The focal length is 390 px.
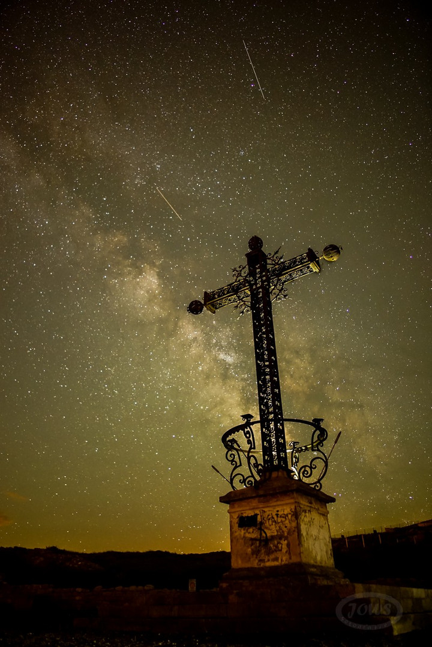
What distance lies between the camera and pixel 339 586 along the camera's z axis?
4801mm

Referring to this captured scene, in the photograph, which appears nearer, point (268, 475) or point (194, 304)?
point (268, 475)

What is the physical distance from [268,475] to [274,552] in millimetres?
1151

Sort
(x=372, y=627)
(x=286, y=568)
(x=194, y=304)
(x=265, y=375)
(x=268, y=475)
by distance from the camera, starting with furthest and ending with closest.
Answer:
(x=194, y=304) → (x=265, y=375) → (x=268, y=475) → (x=286, y=568) → (x=372, y=627)

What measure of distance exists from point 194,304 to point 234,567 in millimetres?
6180

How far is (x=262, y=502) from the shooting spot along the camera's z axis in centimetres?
604

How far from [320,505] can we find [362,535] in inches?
787

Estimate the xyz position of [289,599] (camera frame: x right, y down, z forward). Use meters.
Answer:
(0.94, 3.53, 4.91)

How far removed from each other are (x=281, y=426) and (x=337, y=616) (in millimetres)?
3204

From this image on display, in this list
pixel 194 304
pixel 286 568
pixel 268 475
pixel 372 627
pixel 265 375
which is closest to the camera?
pixel 372 627

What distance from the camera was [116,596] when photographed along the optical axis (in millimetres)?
6168

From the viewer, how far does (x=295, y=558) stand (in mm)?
5469

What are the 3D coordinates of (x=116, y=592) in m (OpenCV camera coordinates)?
(-1.68, 4.56, 6.53)

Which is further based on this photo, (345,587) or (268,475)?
(268,475)

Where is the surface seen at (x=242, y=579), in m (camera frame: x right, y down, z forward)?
(0.39, 3.75, 5.65)

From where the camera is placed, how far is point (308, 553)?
566cm

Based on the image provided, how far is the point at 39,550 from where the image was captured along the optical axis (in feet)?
65.6

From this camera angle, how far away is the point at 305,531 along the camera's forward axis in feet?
18.8

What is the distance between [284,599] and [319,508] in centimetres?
174

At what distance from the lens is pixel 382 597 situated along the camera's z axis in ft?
16.0

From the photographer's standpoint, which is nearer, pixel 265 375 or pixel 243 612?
pixel 243 612

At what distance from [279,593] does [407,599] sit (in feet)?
6.84

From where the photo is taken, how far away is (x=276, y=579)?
5.24m
